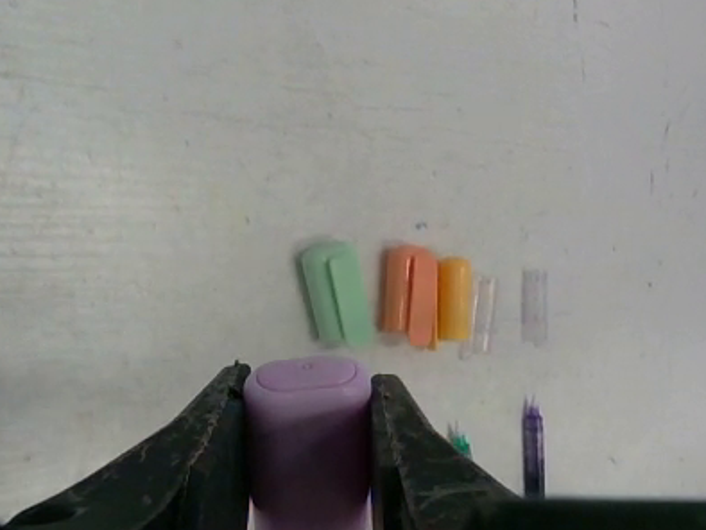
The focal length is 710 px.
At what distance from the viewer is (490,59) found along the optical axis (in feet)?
1.24

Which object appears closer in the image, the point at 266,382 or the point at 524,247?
the point at 266,382

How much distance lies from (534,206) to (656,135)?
148 millimetres

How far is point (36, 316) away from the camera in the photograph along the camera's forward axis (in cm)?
22.9

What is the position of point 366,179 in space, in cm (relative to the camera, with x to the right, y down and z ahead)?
(0.6, -3.8, 32.1)

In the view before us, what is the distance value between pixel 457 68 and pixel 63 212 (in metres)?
0.21

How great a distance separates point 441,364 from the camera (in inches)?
13.89

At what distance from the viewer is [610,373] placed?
1.487 feet

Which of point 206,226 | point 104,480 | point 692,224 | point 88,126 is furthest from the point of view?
point 692,224

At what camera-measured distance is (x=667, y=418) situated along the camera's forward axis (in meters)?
0.50

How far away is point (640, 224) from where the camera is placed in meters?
0.48

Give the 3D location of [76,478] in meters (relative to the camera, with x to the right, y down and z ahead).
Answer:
(-0.096, 0.074, 0.236)

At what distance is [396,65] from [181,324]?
0.16 meters

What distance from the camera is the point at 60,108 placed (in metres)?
0.24

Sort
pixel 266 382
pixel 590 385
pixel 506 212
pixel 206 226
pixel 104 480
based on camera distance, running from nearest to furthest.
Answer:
pixel 104 480
pixel 266 382
pixel 206 226
pixel 506 212
pixel 590 385

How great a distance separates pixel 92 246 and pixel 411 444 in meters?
0.18

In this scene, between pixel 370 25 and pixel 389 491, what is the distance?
0.897 feet

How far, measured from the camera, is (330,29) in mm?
309

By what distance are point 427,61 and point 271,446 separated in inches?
10.29

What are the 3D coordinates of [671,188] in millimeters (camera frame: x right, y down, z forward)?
(225, -53, 503)

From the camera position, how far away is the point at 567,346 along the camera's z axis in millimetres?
421

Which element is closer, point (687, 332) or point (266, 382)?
point (266, 382)

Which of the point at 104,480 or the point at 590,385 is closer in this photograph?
the point at 104,480
